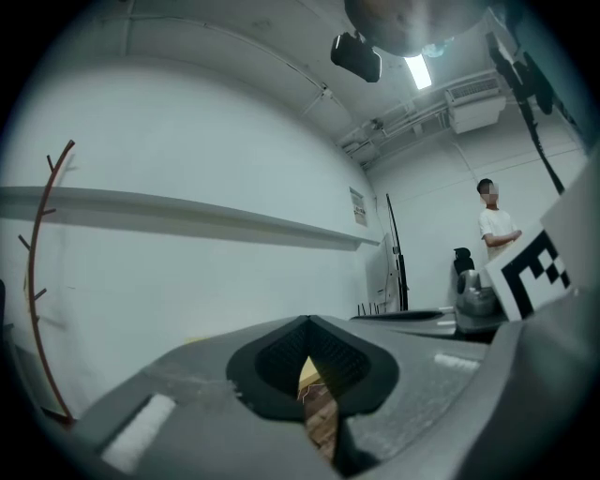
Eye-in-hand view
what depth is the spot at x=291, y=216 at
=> 104.1 centimeters
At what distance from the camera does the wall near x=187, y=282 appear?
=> 65.0 centimeters
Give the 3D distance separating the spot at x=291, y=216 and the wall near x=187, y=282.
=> 79.9 centimeters
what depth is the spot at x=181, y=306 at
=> 59.5 centimeters
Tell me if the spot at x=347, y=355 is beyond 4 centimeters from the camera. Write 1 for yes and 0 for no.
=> 1
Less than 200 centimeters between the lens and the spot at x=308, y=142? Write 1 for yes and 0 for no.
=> 1
